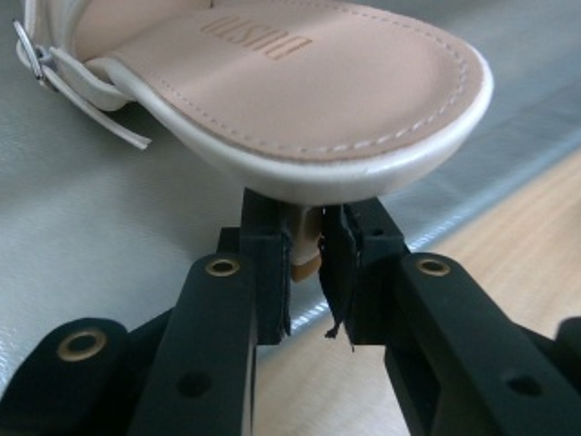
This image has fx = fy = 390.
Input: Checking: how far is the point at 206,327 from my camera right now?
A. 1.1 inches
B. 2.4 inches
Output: B
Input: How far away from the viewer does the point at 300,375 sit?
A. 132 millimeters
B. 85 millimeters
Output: A
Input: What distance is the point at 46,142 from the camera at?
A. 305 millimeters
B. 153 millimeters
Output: B
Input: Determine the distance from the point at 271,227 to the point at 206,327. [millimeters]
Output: 29 millimeters.
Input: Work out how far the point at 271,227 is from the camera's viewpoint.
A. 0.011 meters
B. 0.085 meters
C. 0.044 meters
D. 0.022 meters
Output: B
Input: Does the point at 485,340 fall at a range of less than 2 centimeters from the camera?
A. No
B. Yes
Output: A
